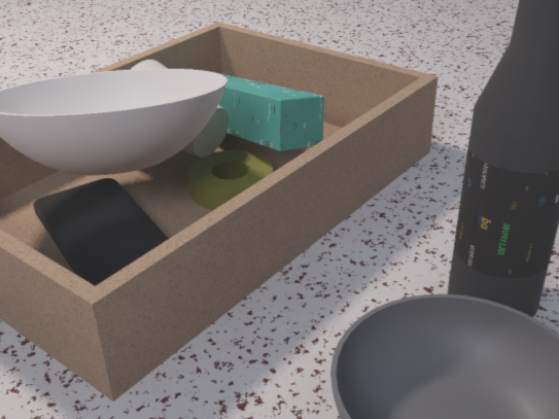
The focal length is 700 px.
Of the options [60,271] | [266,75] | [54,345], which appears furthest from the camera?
[266,75]

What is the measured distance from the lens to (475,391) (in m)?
0.408

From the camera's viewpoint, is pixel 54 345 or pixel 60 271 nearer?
pixel 60 271

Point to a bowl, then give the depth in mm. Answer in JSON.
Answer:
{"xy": [105, 131], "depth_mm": 443}

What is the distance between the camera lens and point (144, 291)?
0.401m

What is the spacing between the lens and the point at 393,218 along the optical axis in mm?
566

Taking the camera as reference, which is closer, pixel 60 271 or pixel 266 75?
pixel 60 271

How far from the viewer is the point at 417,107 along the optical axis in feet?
1.983

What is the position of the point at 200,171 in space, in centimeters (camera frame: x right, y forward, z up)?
(-6.7, 59.3, 3.2)

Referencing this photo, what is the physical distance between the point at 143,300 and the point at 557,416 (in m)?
0.235

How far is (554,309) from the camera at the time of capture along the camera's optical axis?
472 mm

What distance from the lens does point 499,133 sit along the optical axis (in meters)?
0.392

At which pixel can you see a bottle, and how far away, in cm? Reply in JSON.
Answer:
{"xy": [522, 146], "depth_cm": 38.9}

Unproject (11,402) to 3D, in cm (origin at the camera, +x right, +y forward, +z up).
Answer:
(-15.8, 41.2, -11.4)

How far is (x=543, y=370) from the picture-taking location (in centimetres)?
39.7

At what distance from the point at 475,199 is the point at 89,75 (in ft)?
1.123

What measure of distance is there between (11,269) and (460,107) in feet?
1.614

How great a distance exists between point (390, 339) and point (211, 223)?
12.8 cm

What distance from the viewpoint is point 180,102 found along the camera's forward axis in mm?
458
